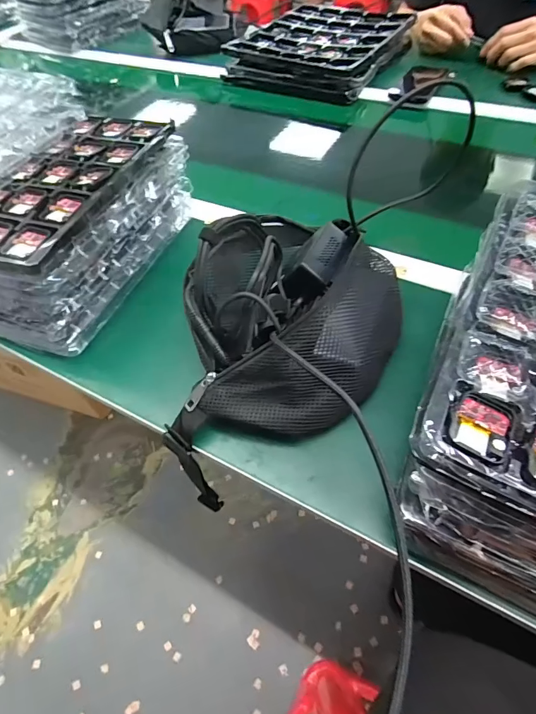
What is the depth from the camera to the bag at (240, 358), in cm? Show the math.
Edge pixels: (218, 219), (218, 510)
Real span across the line of sight ≈ 29.3 cm
Span in pixels = 510 − 219 = 291 px
Focal length ≈ 390 px
Depth = focal length × real span ÷ span in pixels = 390 × 29.3 ÷ 291 = 39.3 cm
